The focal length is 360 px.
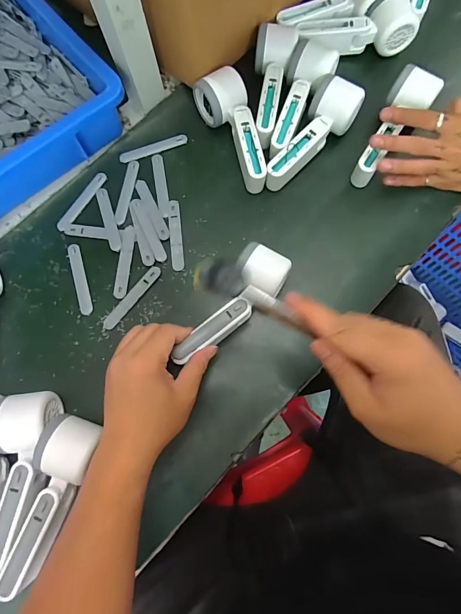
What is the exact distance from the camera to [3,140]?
1.584ft

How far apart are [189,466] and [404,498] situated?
0.792 feet

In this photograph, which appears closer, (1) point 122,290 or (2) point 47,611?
(2) point 47,611

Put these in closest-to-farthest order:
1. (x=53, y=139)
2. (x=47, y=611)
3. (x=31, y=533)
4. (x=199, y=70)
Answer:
(x=47, y=611), (x=31, y=533), (x=53, y=139), (x=199, y=70)

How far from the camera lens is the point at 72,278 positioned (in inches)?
17.95

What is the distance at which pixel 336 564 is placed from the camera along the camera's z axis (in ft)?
1.19

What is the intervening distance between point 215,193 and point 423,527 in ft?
1.52

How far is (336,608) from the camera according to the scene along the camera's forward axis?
1.042ft

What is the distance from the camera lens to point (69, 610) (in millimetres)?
269

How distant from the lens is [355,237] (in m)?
0.45

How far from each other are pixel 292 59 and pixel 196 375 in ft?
1.41

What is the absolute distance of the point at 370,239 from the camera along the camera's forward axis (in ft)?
1.47

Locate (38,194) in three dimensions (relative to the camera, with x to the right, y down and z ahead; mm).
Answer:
(-258, -152, 480)

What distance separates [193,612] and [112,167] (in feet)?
1.84

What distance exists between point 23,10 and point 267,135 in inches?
15.67

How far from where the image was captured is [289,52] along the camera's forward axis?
0.47 m

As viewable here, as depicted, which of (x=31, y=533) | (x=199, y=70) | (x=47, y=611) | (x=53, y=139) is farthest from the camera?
(x=199, y=70)

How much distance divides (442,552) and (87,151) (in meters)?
0.63

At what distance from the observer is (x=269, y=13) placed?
48.7cm

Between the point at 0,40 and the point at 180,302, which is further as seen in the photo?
the point at 0,40

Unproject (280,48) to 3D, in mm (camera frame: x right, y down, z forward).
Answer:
(67, -343, 473)

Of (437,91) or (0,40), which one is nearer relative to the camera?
(437,91)

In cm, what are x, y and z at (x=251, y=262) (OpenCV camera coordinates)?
(2.3, -5.0, 39.5)
